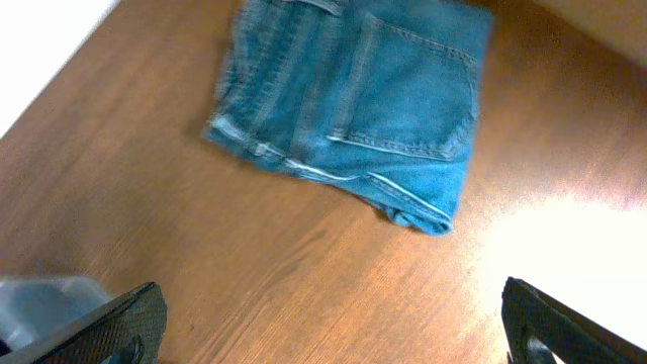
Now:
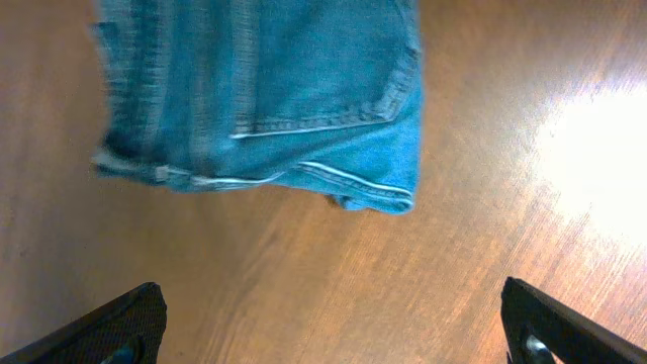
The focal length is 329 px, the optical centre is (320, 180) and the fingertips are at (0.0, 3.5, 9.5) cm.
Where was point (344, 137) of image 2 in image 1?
[411, 163]
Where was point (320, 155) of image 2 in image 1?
[389, 171]
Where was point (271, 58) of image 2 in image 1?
[371, 91]
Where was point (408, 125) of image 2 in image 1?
[460, 167]
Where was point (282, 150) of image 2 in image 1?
[362, 159]
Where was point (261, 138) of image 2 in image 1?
[349, 145]
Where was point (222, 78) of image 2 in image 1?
[331, 94]
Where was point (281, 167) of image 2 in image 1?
[357, 171]
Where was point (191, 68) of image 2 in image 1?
[307, 80]
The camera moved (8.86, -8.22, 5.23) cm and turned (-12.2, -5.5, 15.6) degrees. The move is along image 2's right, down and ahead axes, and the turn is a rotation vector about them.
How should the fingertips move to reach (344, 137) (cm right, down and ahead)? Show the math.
Match in image 1: (411, 163)
Lens distortion: small
Corrected for the turn = (411, 163) rotated by (12.2, 5.5, -15.6) degrees = (432, 59)
Shift in x = 432 - 344 = 88 px
Pixels from centre = 432 - 320 = 112 px
Depth = (focal length · move right - pixels from centre · move ahead) / shift = (329 · 8.86 - 112 · 5.23) / 88 = (2914.94 - 585.76) / 88 = 2329.18 / 88 = 26.5 cm
Right of the camera = (x - centre x) · depth / focal length = (344 - 320) · 26.5 / 329 = 1.9 cm
Down from the camera = (y - centre y) · depth / focal length = (137 - 180) · 26.5 / 329 = -3.5 cm
Offset = (right, down, depth) - fingertips = (1.9, -3.5, 26.5) - (0.0, 3.5, 9.5) = (1.9, -7.0, 17.0) cm
If I closed now, would that point be between the fingertips? no
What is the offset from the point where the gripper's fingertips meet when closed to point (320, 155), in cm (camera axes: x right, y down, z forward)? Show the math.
Match in image 1: (389, 171)
Lens distortion: small
Corrected for the turn = (389, 171) rotated by (12.2, 5.5, -15.6) degrees = (410, 75)
Shift in x = 410 - 320 = 90 px
Pixels from centre = 410 - 320 = 90 px
Depth = (focal length · move right - pixels from centre · move ahead) / shift = (329 · 8.86 - 90 · 5.23) / 90 = (2914.94 - 470.7) / 90 = 2444.24 / 90 = 27.2 cm
Right of the camera = (x - centre x) · depth / focal length = (320 - 320) · 27.2 / 329 = 0.0 cm
Down from the camera = (y - centre y) · depth / focal length = (155 - 180) · 27.2 / 329 = -2.1 cm
Offset = (right, down, depth) - fingertips = (0.0, -2.1, 27.2) - (0.0, 3.5, 9.5) = (0.0, -5.6, 17.7) cm
If I closed now, would that point be between the fingertips? no
